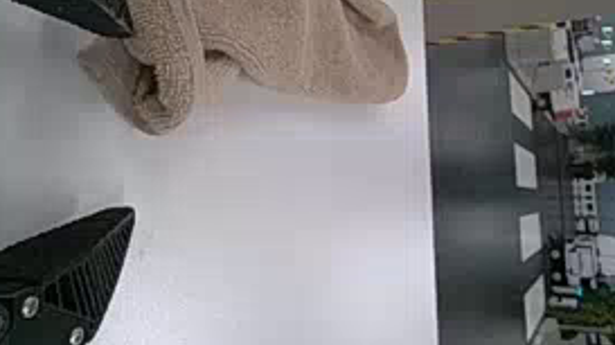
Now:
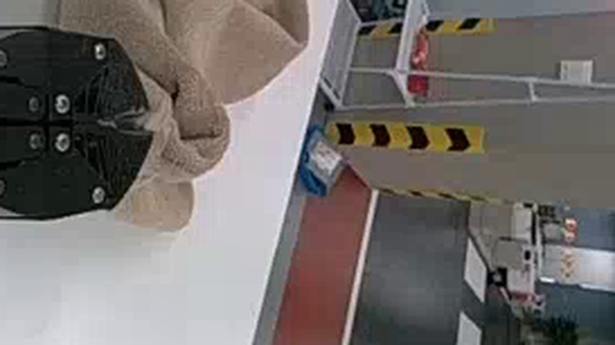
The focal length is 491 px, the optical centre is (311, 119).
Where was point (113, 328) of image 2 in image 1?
[336, 253]
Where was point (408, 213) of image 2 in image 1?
[450, 63]
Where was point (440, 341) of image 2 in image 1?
[501, 175]
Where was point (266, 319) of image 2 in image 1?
hidden
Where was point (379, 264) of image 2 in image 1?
[436, 118]
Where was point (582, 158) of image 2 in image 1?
out of view
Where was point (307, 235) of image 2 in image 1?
hidden
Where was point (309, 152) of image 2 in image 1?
hidden
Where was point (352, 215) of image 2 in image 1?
hidden
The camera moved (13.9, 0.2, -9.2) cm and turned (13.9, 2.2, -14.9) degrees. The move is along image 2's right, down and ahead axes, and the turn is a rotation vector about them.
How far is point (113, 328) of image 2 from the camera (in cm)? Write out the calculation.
Match in image 1: (336, 253)
Lens distortion: small
Corrected for the turn = (336, 253) rotated by (-13.9, -2.2, 14.9) degrees = (263, 391)
Shift in x = 263 - 113 = 150 px
Pixels from centre = 263 - 311 = -48 px
Depth = (focal length * move right - pixels from centre * move ahead) / shift = (491 * 13.9 - (-48) * (-9.2)) / 150 = (6824.9 - 441.6) / 150 = 6383.3 / 150 = 42.6 cm
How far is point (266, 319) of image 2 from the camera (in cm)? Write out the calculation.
Match in image 1: hidden, so can't triangulate
Depth by eye: about 221.9 cm
